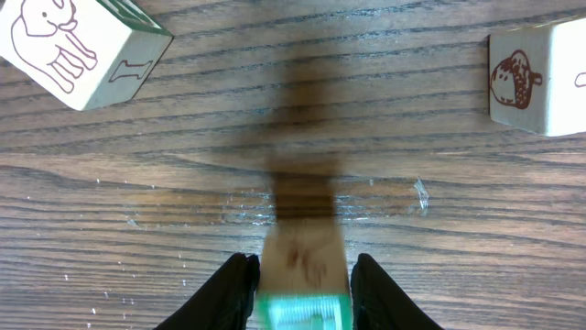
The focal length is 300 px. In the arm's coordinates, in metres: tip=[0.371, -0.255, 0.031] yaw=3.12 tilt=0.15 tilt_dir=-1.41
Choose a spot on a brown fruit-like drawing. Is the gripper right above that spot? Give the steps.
Brown fruit-like drawing: at (537, 78)
Where the gripper would land: (294, 221)
Error right in the image ≈ 0.070 m
Error up in the image ≈ 0.061 m
Image right, in the arm's axes = (cos(yaw), sin(yaw)) = (cos(3.12), sin(3.12)) = (-1.000, 0.022)
Image up, in the arm's axes = (-sin(yaw), cos(yaw)) = (-0.022, -1.000)
Move = error right × image right + error up × image up = 0.070 × (-1.000, 0.022) + 0.061 × (-0.022, -1.000) = (-0.071, -0.059) m
New position = tip + move = (0.371, -0.255) + (-0.071, -0.059) = (0.300, -0.314) m
Length of the move = √((-0.071)² + (-0.059)²) = 0.092 m
Lined up (within 0.02 m)? 0.092 ≥ 0.02, so no
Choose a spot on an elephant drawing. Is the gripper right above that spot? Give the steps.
Elephant drawing: at (70, 46)
Where the gripper would land: (294, 221)
Error right in the image ≈ -0.062 m
Error up in the image ≈ 0.067 m
Image right, in the arm's axes = (cos(yaw), sin(yaw)) = (cos(3.12), sin(3.12)) = (-1.000, 0.022)
Image up, in the arm's axes = (-sin(yaw), cos(yaw)) = (-0.022, -1.000)
Move = error right × image right + error up × image up = -0.062 × (-1.000, 0.022) + 0.067 × (-0.022, -1.000) = (0.061, -0.068) m
New position = tip + move = (0.371, -0.255) + (0.061, -0.068) = (0.432, -0.323) m
Length of the move = √(0.061² + (-0.068)²) = 0.091 m
Lined up (within 0.02 m)? 0.091 ≥ 0.02, so no
